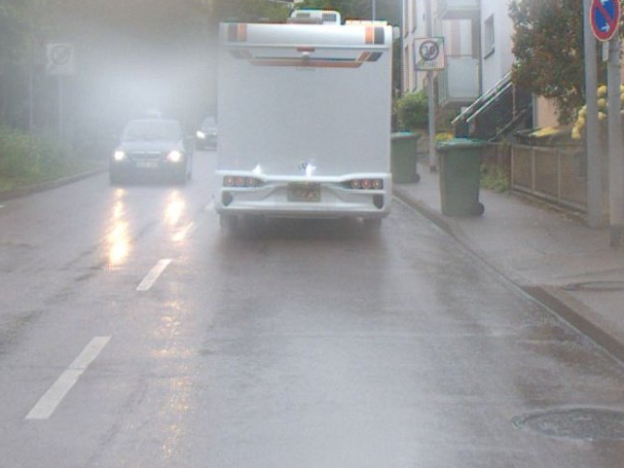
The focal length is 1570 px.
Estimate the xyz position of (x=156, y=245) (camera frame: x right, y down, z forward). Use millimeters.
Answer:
(-1839, 129, 18700)

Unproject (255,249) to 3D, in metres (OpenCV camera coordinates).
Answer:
(-0.66, 0.17, 18.58)

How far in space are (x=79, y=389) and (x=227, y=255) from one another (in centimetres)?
859

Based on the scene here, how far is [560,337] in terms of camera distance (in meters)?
10.9

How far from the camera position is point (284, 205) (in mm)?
19304

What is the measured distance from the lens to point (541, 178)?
25.6 metres

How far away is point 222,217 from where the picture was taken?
19.4 metres

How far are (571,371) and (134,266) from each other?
7.25 meters

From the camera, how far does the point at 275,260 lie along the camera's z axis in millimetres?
19397

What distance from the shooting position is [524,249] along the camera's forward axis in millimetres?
18047

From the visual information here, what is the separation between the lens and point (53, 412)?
26.8ft

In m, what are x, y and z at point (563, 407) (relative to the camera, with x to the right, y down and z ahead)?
(1.32, 0.87, 8.34)

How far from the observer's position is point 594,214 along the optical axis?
20.7 m

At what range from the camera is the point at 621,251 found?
1718cm
